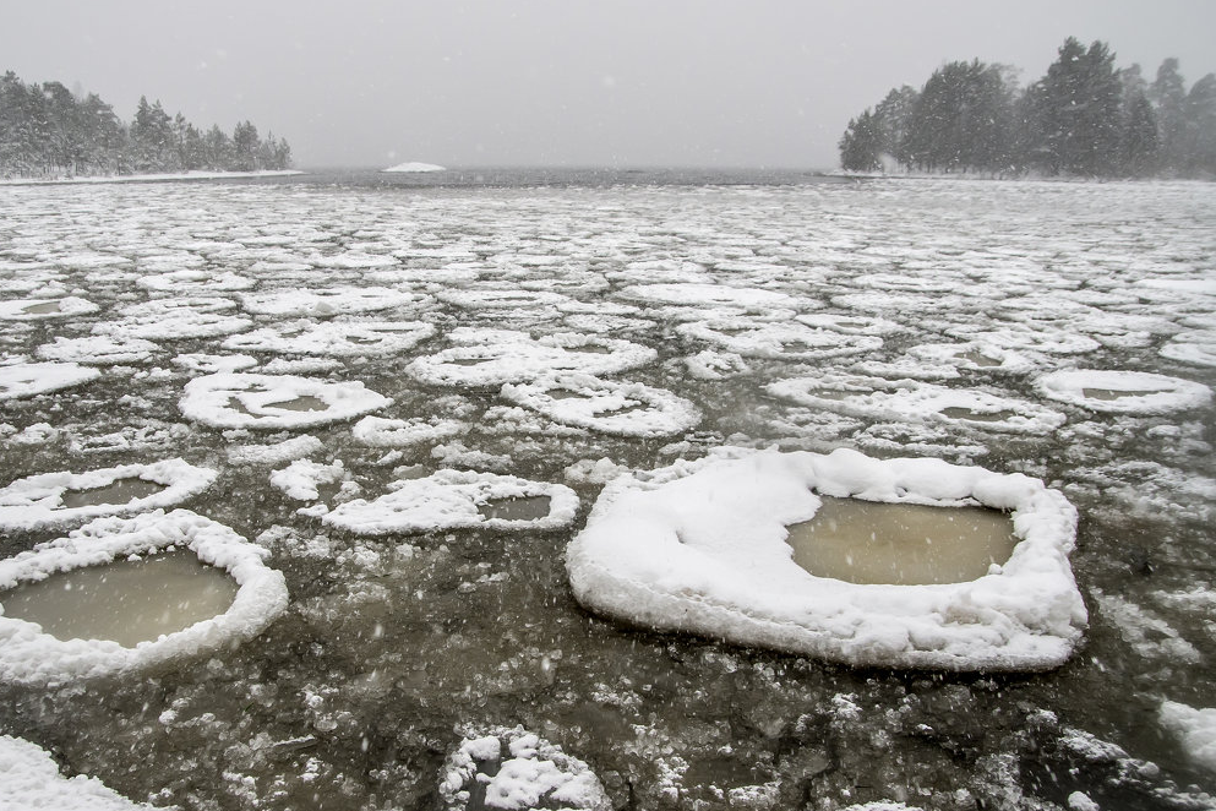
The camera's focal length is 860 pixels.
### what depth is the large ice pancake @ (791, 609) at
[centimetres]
213.4 centimetres.

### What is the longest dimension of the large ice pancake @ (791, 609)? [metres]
1.350 metres.

